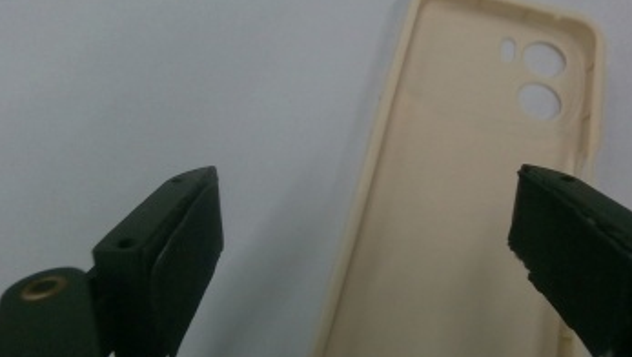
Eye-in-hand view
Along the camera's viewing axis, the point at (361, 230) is 139 millimetres out.
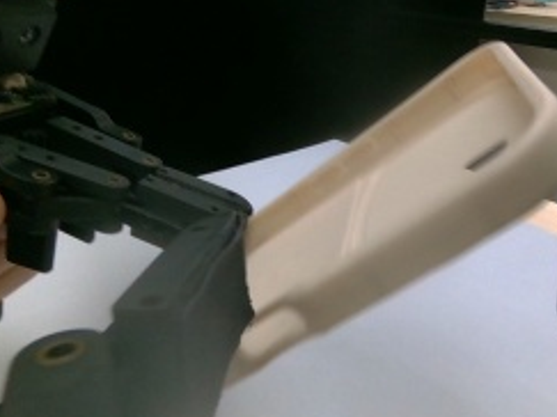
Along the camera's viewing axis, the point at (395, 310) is 339 millimetres out.
